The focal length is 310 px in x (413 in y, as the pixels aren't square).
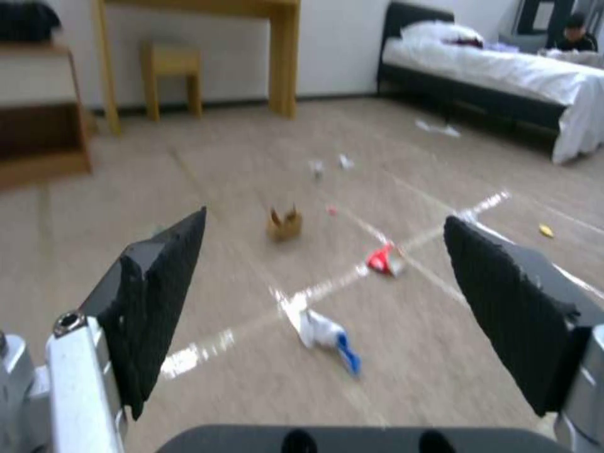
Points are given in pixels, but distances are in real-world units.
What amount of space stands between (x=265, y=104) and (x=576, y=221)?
7.832 feet

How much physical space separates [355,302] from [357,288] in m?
0.06

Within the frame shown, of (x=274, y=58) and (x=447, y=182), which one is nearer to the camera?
(x=447, y=182)

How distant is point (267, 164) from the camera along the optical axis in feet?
5.91

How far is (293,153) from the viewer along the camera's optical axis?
199.1 cm

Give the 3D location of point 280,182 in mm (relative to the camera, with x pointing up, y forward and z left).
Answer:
(173, 1638, 111)

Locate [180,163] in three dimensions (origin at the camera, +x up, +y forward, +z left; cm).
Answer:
(25.7, 169.0, 66.5)

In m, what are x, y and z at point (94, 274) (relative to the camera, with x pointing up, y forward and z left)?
(-0.117, 0.967, 0.656)

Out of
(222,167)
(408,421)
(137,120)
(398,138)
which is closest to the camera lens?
(408,421)

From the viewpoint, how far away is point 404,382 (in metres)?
0.79

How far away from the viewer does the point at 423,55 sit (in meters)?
3.21

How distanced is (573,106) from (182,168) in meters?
2.75

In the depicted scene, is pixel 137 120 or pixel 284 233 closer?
pixel 284 233

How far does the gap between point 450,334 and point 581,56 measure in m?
3.20

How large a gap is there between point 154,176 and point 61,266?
62.5 cm

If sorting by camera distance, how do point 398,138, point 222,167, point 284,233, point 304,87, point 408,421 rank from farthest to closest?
point 304,87 > point 398,138 > point 222,167 > point 284,233 > point 408,421

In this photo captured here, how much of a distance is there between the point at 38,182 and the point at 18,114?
232 millimetres

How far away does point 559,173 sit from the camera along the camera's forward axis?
222.4 cm

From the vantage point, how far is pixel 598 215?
5.598ft

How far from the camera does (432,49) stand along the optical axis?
3142 millimetres

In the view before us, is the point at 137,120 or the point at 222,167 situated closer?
the point at 222,167

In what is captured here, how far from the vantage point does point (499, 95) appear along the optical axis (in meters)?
2.69

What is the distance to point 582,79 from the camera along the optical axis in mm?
2239
